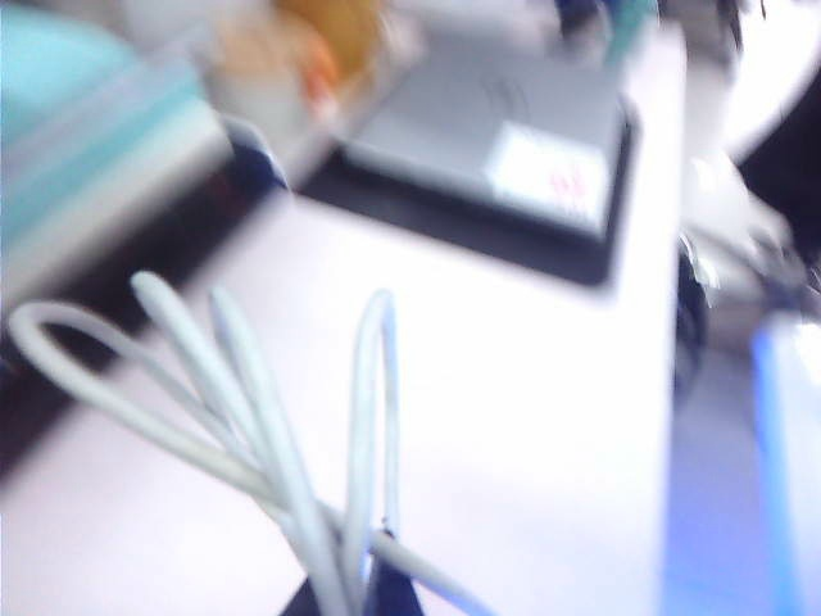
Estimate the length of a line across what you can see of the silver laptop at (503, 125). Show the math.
Physical span: about 22.1 cm
Opposite edges: (390, 93), (618, 159)
Span in the image = sqrt((618 - 390)^2 + (159 - 93)^2) = 237 px
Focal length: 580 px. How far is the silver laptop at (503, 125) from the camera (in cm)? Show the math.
Depth = focal length * physical span / span in the image = 580 * 22.1 / 237 = 54.1 cm
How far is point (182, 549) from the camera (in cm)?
27.8
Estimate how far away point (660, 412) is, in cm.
36.7
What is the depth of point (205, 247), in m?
0.392
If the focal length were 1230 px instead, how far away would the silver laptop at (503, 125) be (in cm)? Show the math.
Depth = focal length * physical span / span in the image = 1230 * 22.1 / 237 = 114.7 cm
